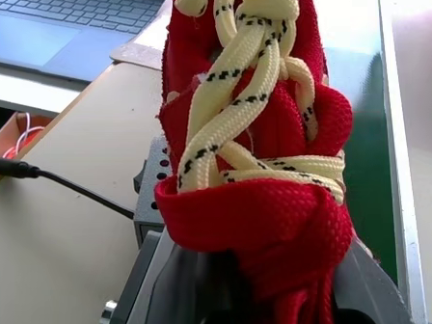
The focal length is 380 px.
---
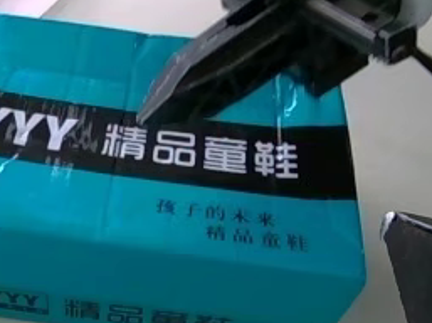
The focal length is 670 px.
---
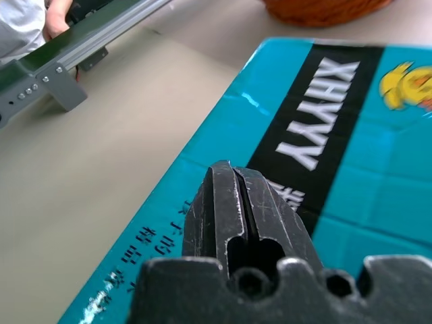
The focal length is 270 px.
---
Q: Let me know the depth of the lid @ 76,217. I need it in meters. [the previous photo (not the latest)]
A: Its depth is about 0.267 m.
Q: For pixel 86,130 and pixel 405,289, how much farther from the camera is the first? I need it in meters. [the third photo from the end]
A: Roughly 0.150 m farther from the camera.
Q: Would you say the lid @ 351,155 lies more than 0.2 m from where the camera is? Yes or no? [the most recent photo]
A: no
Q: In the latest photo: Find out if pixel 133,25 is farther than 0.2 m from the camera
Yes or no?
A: yes
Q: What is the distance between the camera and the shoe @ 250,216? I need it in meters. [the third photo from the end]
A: Around 0.056 m.
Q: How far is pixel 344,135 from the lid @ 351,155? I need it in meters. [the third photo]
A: Approximately 0.013 m.
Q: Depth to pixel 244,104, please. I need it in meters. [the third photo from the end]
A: 0.065 m.
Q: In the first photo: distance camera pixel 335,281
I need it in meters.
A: It's about 0.063 m away.
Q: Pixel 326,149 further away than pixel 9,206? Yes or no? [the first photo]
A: no
